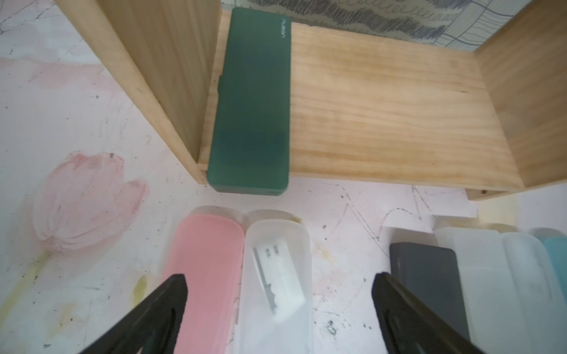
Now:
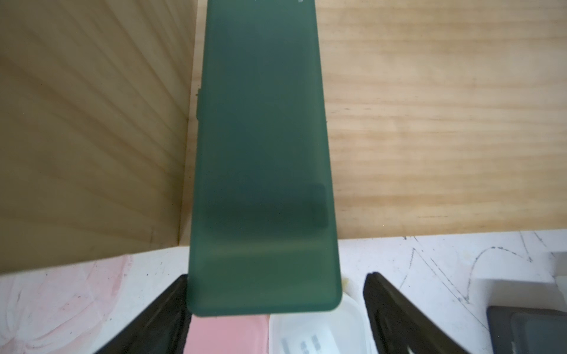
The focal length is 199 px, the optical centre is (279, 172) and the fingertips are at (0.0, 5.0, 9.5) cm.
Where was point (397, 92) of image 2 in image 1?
[336, 97]
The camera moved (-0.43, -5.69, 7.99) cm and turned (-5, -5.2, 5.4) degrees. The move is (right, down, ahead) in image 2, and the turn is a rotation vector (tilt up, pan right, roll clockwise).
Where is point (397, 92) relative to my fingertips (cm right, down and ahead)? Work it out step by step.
Match in image 1: (336, 97)
Lens distortion: small
With the camera's turn undone = (336, 97) rotated by (5, 5.2, -5.4) degrees = (350, 67)
Disparity in x = 350 - 397 = -47 px
Pixels from centre = 350 - 279 = 71 px
Depth = (focal length * move right - pixels from centre * move ahead) / disparity = (199 * (-0.43) - 71 * 7.99) / (-47) = (-85.57 - 567.29) / (-47) = -652.86 / (-47) = 13.9 cm
Right of the camera ~ 8.2 cm
Down from the camera ~ -5.2 cm
Offset = (right, down, depth) - fingertips = (8.2, -5.2, 13.9) - (0.0, 5.0, 9.5) = (8.2, -10.2, 4.4) cm
Between the fingers? no
